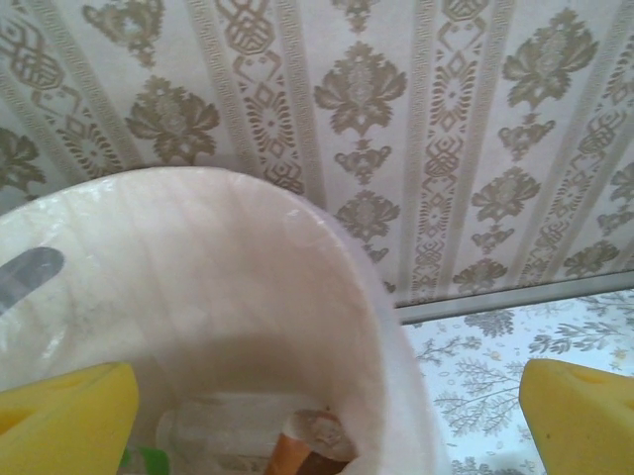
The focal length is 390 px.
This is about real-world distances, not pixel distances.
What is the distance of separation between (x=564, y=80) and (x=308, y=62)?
20.0 cm

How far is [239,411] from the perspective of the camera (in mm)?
375

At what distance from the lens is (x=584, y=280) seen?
498 mm

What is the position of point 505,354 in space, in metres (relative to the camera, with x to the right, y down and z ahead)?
(0.212, 0.134, 0.438)

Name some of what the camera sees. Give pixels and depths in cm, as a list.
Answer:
- bin [238,267]: 29.4 cm

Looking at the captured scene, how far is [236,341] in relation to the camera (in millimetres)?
363

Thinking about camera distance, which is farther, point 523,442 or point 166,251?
point 523,442

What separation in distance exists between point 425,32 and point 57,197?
0.262 meters

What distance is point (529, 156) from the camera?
0.350 m

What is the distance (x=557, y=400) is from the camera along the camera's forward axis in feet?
0.262

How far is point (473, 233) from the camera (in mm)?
421

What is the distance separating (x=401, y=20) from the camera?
0.251 m

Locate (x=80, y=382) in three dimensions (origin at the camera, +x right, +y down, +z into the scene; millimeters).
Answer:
(-50, 30, 79)

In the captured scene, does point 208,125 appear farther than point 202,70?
Yes

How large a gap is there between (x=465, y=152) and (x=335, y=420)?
24.7 centimetres

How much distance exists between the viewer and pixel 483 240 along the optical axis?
433mm

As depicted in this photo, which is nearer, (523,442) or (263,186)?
(263,186)

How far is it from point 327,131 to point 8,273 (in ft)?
0.786
